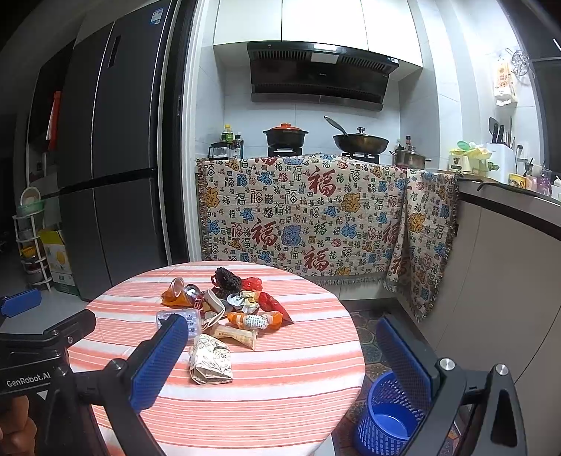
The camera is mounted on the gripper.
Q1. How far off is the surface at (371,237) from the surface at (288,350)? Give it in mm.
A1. 807 millimeters

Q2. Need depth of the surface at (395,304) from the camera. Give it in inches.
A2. 46 inches

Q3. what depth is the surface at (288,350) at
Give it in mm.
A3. 382 millimeters

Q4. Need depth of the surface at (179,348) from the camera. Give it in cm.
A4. 9 centimeters

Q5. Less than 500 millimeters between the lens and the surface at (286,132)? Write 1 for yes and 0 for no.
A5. 0

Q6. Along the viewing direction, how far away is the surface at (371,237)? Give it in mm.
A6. 1045 millimeters

